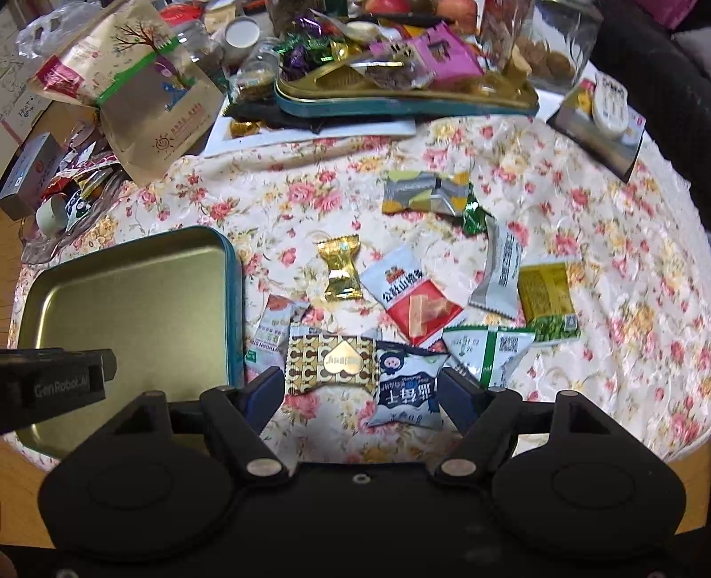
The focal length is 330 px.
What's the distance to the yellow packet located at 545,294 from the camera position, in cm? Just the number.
23.2
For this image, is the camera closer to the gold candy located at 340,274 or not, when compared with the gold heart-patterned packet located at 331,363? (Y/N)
N
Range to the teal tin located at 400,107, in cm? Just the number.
28.1
